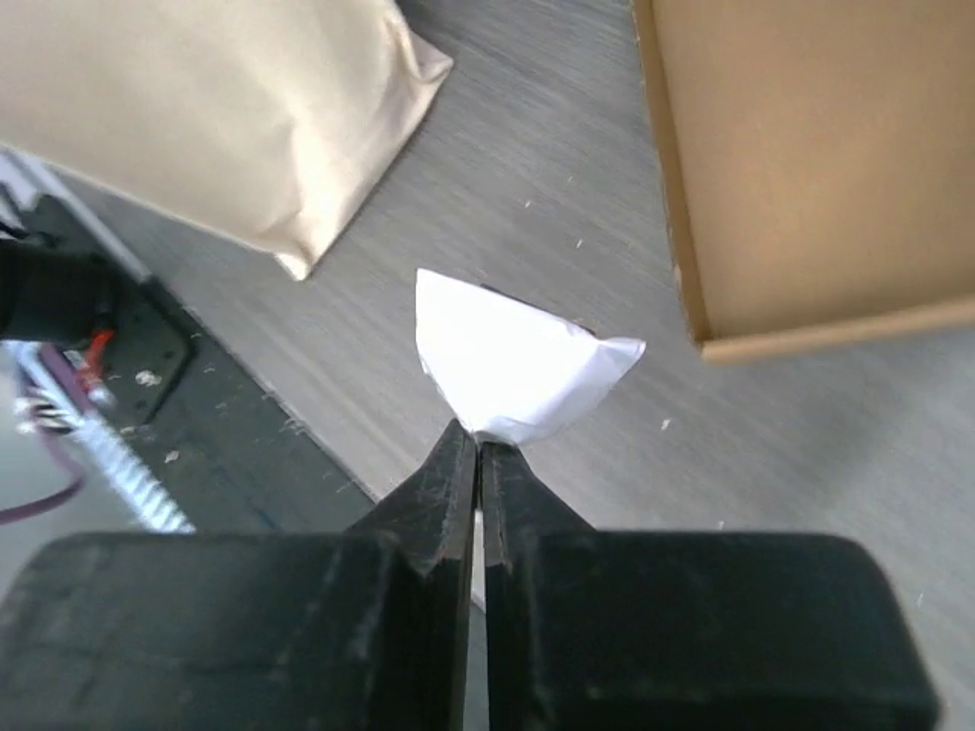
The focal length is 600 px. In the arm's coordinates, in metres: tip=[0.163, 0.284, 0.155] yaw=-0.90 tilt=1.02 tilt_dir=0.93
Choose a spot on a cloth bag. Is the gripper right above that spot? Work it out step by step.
Cloth bag: pixel (249, 118)
Going straight down, the gripper lands at: (601, 429)
Gap right in the image ≈ -0.141 m
Gap up in the image ≈ 0.141 m
Image right, in the arm's axes = (cos(yaw), sin(yaw)) = (cos(-0.90), sin(-0.90)) = (0.622, -0.783)
Image up, in the arm's axes = (-sin(yaw), cos(yaw)) = (0.783, 0.622)
Move = gap right · image right + gap up · image up = -0.141 · (0.622, -0.783) + 0.141 · (0.783, 0.622) = (0.023, 0.198) m
New position = tip + move = (0.163, 0.284) + (0.023, 0.198) = (0.186, 0.482) m
Length of the move = √(0.023² + 0.198²) = 0.199 m
Lined up (within 0.02 m)? 0.199 ≥ 0.02, so no
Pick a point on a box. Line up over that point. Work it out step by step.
Box: pixel (814, 121)
Going straight down, the gripper lands at: (601, 429)
Gap right in the image ≈ 0.095 m
Gap up in the image ≈ 0.131 m
Image right, in the arm's axes = (cos(yaw), sin(yaw)) = (cos(-0.90), sin(-0.90)) = (0.622, -0.783)
Image up, in the arm's axes = (-sin(yaw), cos(yaw)) = (0.783, 0.622)
Move = gap right · image right + gap up · image up = 0.095 · (0.622, -0.783) + 0.131 · (0.783, 0.622) = (0.162, 0.007) m
New position = tip + move = (0.163, 0.284) + (0.162, 0.007) = (0.325, 0.291) m
Length of the move = √(0.162² + 0.007²) = 0.162 m
Lined up before moving (within 0.02 m)? 0.162 ≥ 0.02, so no
